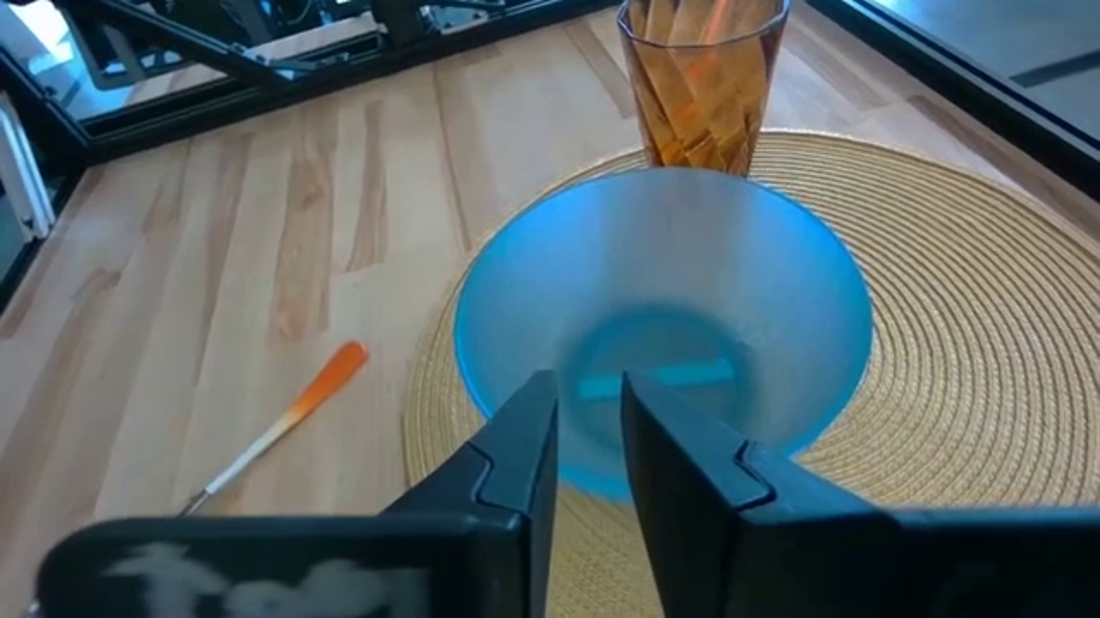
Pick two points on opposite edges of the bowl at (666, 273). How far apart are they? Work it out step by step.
Real span ≈ 16.8 cm
Edges: (464, 381), (858, 270)
Span in the image = √((858 − 464)² + (381 − 270)²) = 409 px
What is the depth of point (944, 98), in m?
0.387
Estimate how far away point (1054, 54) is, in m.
1.665
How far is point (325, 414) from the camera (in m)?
0.317
